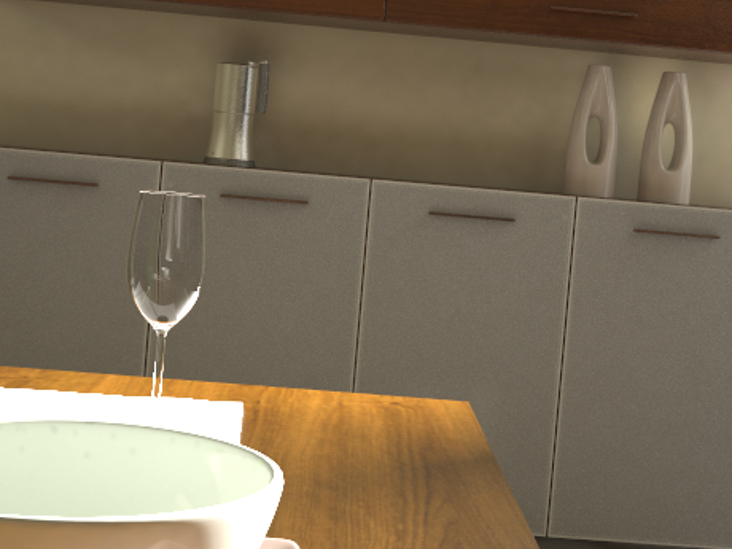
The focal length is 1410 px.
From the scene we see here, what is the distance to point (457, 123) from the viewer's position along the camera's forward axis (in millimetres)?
4259

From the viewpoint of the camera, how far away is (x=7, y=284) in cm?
394

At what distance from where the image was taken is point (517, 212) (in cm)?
394

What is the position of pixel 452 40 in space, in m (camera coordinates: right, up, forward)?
(0.26, 0.71, 4.24)

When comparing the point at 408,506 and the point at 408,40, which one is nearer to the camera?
the point at 408,506

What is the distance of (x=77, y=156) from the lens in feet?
12.8

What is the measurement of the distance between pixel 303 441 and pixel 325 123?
2915mm

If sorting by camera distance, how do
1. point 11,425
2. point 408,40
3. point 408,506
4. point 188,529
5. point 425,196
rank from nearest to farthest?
point 188,529
point 11,425
point 408,506
point 425,196
point 408,40

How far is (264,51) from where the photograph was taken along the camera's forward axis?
4233mm

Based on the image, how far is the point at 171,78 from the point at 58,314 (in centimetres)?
80

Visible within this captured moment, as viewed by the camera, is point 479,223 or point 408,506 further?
point 479,223

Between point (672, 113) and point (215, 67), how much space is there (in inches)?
53.8

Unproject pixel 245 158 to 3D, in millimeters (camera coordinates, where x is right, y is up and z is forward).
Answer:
(-343, 333, 4042)

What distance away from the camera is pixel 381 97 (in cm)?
425

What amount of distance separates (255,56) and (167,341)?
91 cm

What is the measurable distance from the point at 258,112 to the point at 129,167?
1.29 ft

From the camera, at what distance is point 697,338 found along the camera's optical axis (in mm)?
3976

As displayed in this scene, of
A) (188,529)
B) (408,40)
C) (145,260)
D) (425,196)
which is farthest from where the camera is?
(408,40)

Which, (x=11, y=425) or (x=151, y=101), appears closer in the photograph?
(x=11, y=425)

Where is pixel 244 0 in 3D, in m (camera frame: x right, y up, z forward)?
(-0.34, 0.76, 3.88)

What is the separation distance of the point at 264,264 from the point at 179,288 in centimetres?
263

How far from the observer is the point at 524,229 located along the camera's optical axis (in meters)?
3.95

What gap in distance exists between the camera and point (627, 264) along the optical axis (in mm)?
3959
